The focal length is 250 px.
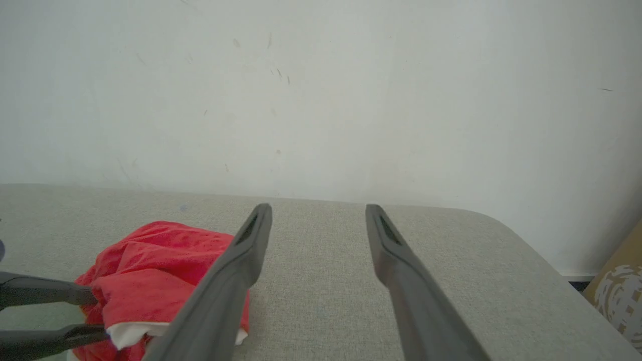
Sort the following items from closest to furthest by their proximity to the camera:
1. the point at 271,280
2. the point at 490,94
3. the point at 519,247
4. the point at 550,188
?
the point at 271,280
the point at 519,247
the point at 490,94
the point at 550,188

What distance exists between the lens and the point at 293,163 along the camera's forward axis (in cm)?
56.7

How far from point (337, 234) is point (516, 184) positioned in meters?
0.472

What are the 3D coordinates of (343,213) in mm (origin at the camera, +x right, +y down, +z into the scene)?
(37, 23, 420)

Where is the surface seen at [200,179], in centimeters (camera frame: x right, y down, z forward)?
(-29.8, -4.9, 60.3)

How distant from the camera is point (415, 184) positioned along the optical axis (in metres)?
0.569

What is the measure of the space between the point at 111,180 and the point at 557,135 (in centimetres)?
104.7

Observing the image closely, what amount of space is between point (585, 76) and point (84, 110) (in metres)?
1.048

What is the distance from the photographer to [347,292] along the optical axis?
26.5 cm

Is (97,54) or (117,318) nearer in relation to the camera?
(117,318)

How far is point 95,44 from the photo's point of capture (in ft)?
1.546

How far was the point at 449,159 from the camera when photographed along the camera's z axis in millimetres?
535

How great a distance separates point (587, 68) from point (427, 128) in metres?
0.307

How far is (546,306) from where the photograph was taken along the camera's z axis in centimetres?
26.3

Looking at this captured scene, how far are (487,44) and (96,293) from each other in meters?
0.641

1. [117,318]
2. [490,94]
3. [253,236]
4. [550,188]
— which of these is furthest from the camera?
[550,188]

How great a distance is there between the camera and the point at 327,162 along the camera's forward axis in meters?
0.560

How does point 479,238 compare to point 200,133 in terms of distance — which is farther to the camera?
point 200,133

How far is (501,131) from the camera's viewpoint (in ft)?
1.637

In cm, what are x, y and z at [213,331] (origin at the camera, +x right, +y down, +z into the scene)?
(-2.8, 3.4, 6.2)

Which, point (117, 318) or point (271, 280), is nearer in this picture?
point (117, 318)

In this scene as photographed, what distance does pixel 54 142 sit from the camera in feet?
1.903

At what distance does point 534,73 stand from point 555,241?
436mm
